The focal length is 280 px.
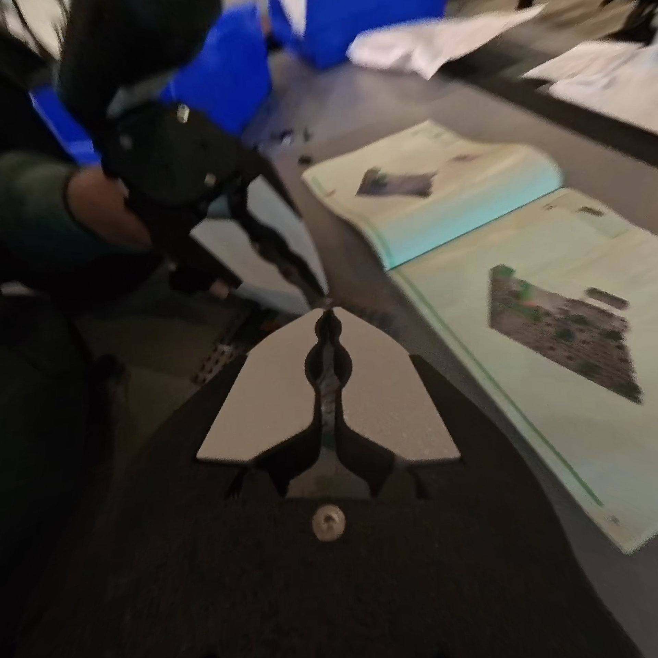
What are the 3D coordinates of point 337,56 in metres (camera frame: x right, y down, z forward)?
(0.016, -0.496, 0.502)

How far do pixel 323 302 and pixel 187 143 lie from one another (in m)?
0.129

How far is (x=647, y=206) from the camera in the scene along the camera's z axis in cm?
22.0

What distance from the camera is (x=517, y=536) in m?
0.051

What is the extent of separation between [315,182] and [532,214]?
216 millimetres

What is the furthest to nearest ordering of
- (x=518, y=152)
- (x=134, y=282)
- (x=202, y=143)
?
(x=134, y=282) → (x=518, y=152) → (x=202, y=143)

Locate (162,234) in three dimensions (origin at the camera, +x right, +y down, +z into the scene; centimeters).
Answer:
(-9.3, -5.3, 15.4)

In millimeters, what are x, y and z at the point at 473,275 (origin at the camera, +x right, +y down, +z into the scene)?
(110, -41, 210)

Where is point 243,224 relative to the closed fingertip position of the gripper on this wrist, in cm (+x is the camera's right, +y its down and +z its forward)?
(-6.0, -6.5, 5.1)

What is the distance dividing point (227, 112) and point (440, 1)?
46.6cm

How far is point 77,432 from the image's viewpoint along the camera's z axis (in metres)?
0.193

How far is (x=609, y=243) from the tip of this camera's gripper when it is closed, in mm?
223

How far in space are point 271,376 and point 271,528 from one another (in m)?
0.044

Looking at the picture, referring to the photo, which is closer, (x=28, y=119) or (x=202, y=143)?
(x=202, y=143)

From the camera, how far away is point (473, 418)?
73mm

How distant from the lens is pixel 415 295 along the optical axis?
20.8cm

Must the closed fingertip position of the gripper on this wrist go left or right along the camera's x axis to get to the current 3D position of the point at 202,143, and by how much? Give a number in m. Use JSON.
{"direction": "left", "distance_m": 0.077}

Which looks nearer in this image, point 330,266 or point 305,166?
point 330,266

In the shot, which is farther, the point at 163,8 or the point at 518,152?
the point at 518,152

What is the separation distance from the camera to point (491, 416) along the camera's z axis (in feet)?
0.525

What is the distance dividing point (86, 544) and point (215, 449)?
17.9 cm

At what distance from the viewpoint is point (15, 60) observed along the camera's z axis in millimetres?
894

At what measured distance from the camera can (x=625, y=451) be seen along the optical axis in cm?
14.0

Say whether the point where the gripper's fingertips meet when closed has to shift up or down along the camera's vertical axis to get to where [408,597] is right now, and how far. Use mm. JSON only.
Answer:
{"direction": "down", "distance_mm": 49}

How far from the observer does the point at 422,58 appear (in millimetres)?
377

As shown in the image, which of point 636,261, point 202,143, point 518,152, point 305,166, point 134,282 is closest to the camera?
point 202,143

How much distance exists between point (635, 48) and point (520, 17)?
0.151m
